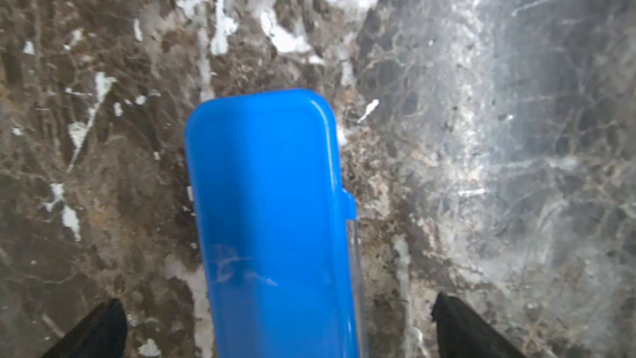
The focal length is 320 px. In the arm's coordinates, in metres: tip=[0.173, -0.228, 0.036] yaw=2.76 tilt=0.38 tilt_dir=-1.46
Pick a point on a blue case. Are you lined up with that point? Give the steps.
Blue case: at (272, 244)
Spot straight below the gripper: (285, 297)
Error right in the image ≈ -0.004 m
Error up in the image ≈ 0.017 m
Image right, in the arm's axes = (cos(yaw), sin(yaw)) = (cos(2.76), sin(2.76)) = (-0.928, 0.372)
Image up, in the arm's axes = (-sin(yaw), cos(yaw)) = (-0.372, -0.928)
Move = error right × image right + error up × image up = -0.004 × (-0.928, 0.372) + 0.017 × (-0.372, -0.928) = (-0.003, -0.017) m
Goal = tip + move = (0.173, -0.228) + (-0.003, -0.017) = (0.170, -0.245) m
Length of the move = √((-0.003)² + (-0.017)²) = 0.017 m
Lined up (within 0.02 m)? 0.017 < 0.02, so yes
